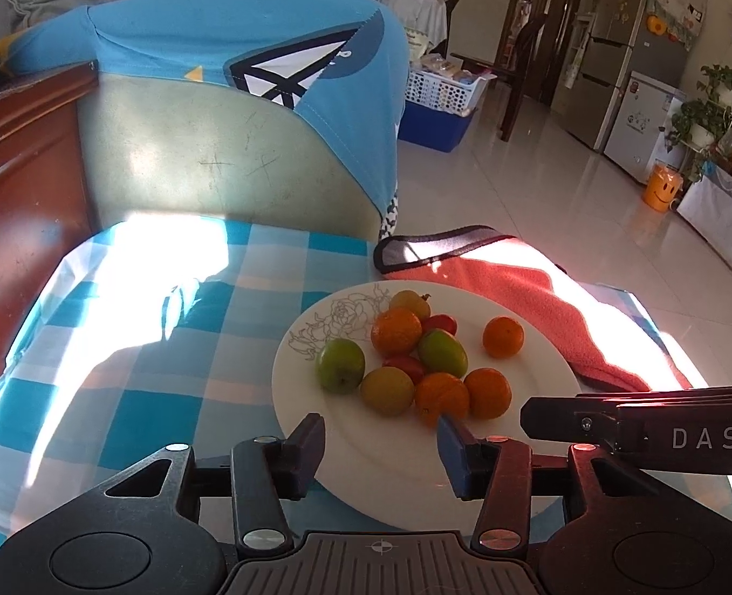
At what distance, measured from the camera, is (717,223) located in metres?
1.57

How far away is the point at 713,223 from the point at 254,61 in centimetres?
241.4

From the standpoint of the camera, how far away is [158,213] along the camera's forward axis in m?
0.37

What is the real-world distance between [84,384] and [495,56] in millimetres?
4780

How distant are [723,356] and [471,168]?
1.25 metres

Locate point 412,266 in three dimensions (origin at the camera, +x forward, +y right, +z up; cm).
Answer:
(34.1, 3.9, 2.6)

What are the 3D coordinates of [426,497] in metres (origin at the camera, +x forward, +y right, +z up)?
(0.183, 0.030, -0.100)

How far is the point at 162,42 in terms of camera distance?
26.4 cm

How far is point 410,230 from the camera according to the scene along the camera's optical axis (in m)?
1.13

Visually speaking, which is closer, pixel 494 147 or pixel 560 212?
pixel 560 212

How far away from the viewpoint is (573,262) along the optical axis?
1.16 metres

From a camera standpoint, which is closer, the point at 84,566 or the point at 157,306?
the point at 84,566

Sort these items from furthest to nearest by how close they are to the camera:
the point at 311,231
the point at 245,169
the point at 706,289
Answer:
the point at 706,289, the point at 311,231, the point at 245,169

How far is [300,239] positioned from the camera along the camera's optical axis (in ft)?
1.21

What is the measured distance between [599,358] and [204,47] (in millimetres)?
409

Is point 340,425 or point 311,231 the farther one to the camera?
point 311,231

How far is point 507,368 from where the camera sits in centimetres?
26.8

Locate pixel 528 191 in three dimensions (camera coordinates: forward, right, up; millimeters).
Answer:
(1542, 669, 451)

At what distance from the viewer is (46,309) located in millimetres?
263

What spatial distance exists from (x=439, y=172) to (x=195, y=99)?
4.318 ft

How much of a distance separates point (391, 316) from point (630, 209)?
205.3 centimetres

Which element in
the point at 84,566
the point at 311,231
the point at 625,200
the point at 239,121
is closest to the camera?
the point at 84,566

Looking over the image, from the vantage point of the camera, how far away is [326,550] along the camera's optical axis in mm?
54
